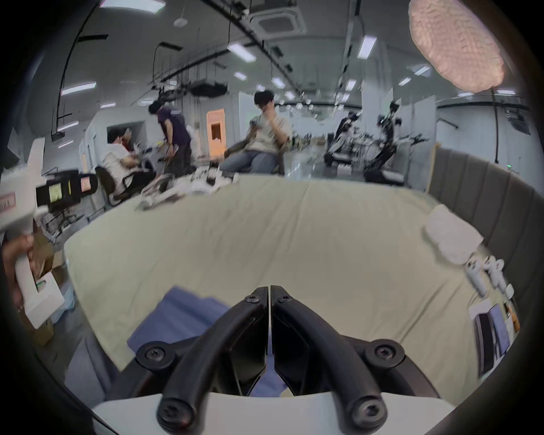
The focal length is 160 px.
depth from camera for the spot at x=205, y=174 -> around 34.6 inches
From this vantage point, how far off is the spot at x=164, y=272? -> around 12.1 inches
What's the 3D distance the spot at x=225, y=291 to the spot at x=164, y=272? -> around 6.5 inches
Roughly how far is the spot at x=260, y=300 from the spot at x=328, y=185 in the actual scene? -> around 34.0 inches
